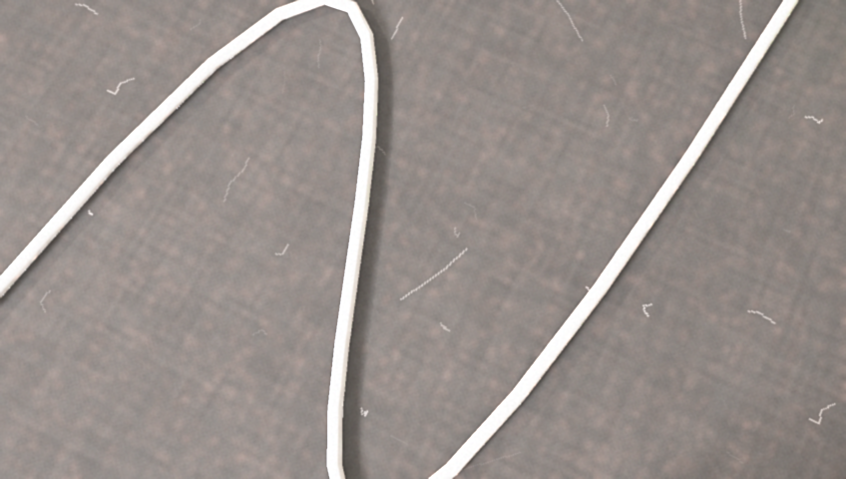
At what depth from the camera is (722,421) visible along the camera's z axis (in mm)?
311

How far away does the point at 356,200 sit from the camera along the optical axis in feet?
1.088

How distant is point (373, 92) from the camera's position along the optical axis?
0.345m

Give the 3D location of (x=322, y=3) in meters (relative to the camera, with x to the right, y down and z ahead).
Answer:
(-0.036, -0.085, 0.359)

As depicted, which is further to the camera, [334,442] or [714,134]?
[714,134]

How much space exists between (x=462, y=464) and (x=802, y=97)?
0.176m

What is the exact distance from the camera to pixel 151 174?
0.337 meters

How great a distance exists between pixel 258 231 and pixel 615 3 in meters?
0.153

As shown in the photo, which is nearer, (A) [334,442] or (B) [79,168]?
(A) [334,442]

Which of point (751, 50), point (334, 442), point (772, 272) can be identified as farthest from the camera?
point (751, 50)

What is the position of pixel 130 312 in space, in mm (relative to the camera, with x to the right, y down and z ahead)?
(-94, 23, 320)

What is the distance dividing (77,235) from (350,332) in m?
0.097

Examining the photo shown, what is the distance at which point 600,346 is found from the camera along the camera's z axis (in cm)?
31.9

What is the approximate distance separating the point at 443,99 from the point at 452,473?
12.9 centimetres

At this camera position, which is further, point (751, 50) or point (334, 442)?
point (751, 50)

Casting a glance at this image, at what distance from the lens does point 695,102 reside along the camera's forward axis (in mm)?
350

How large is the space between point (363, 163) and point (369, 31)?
0.051 metres

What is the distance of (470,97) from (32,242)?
154 millimetres

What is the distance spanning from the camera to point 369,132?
339 millimetres

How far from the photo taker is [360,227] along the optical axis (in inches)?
12.88

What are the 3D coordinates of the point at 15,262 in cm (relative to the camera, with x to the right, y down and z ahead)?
(-13.1, 0.8, 32.1)

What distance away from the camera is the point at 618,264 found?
32.4 centimetres

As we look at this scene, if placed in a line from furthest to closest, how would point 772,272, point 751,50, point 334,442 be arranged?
point 751,50
point 772,272
point 334,442
